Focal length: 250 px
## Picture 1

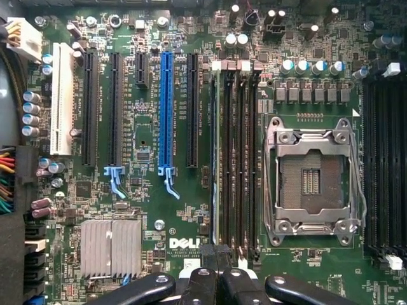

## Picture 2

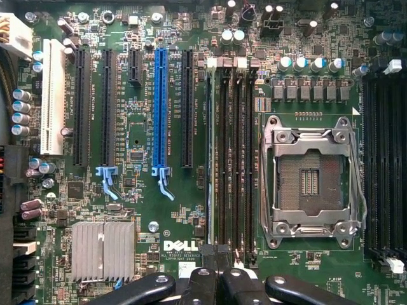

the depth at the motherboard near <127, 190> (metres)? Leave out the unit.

0.195

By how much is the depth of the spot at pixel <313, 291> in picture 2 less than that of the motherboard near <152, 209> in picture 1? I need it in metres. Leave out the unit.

0.118

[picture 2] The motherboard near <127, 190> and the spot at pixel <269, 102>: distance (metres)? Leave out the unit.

0.131

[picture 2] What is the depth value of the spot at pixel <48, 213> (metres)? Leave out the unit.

0.194

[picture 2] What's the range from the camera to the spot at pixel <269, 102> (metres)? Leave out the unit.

0.198

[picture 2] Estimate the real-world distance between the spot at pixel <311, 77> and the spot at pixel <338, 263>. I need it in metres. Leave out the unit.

0.149

